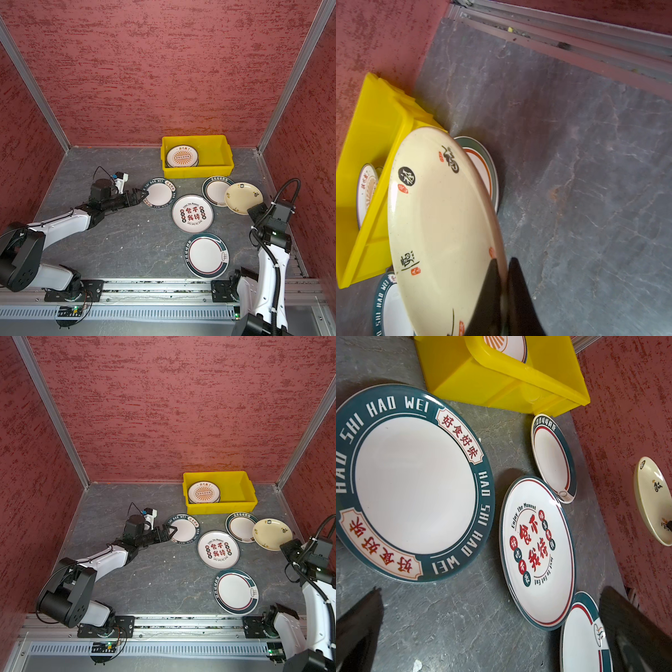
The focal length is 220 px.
What's the forward offset of the red-character plate at <537, 548> from the fingertips along the tool axis (centimeters)? Answer in a sentence.
The red-character plate at <537, 548> lies ahead of the gripper tips, along the gripper axis, by 19.7 centimetres.
How far from the tips of my gripper is the teal-rimmed plate at <414, 483> (centimeters)? Answer in a sentence.
The teal-rimmed plate at <414, 483> is located 15.2 centimetres from the end effector's fingertips.
The red-character plate at <537, 548>, relative to the gripper: left side or right side? Answer in a sentence.
To grasp the red-character plate at <537, 548>, the jaws have to slide right.
